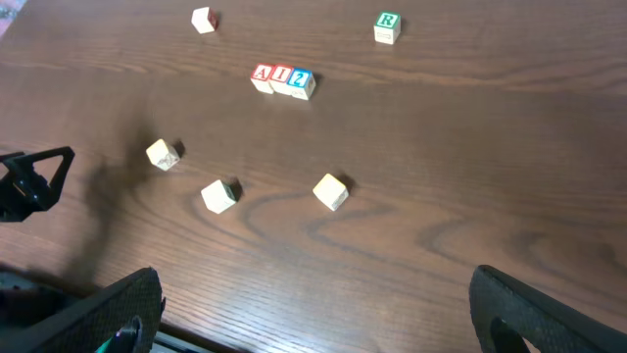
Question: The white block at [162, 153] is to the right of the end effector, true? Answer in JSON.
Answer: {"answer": false}

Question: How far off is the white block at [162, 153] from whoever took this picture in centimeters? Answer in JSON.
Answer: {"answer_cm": 47.0}

